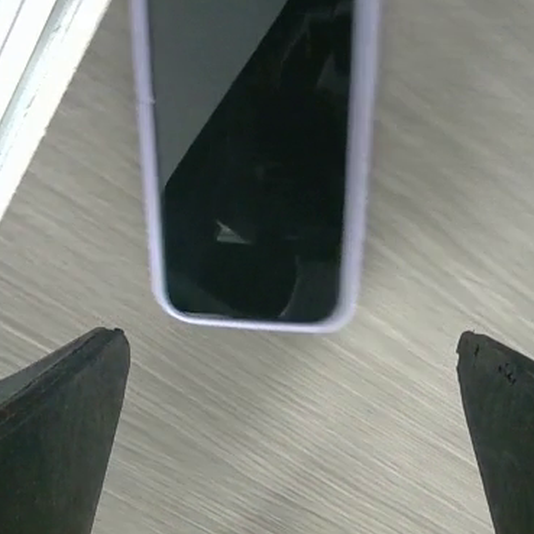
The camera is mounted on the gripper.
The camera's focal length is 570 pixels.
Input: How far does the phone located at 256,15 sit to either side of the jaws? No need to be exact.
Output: Left 1 cm.
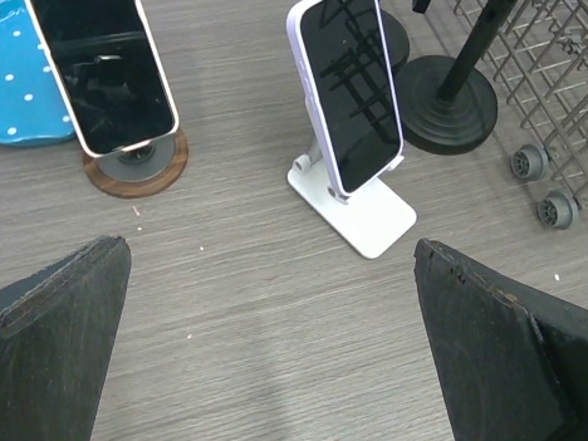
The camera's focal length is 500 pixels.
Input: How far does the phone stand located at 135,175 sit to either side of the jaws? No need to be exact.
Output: Left 12 cm.
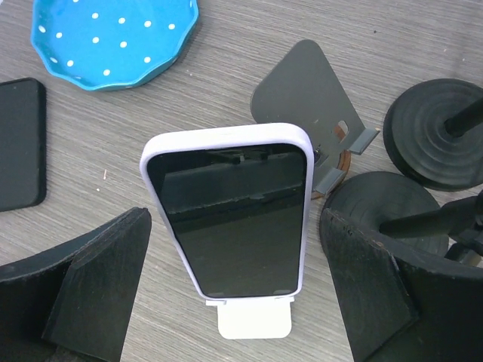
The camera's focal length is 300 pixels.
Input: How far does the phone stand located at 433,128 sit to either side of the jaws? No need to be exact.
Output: Right 18 cm.
